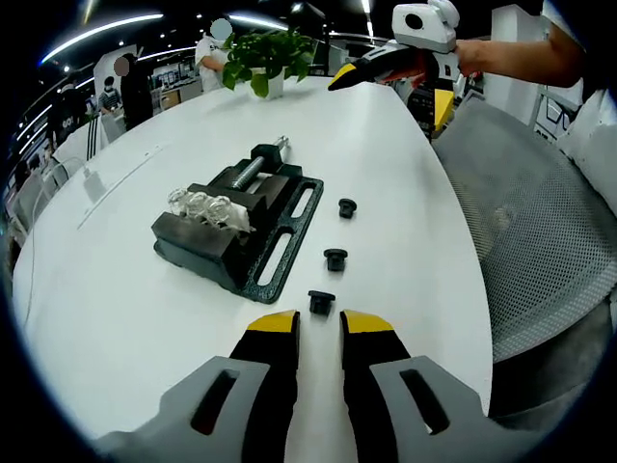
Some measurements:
The range from the camera to the point at column 299, row 111 is 19.4 inches.
Between the point at column 473, row 204 and the point at column 218, row 304, the nearer to the camera turns out to be the point at column 218, row 304.
The distance between the lens and the point at column 192, row 360 is 3.8 inches.
Measured from the camera, the point at column 322, row 396 is 3.5 inches away.
The estimated depth of the point at column 226, row 300 from the camera is 5.2 inches.
In this image, the depth of the point at column 219, row 100 is roughly 27.4 inches.
The point at column 226, row 300 and the point at column 473, row 204 sit about 12.8 inches from each other.
A string stretched from the point at column 322, row 396 to the point at column 219, row 100 would measure 38.6 inches.
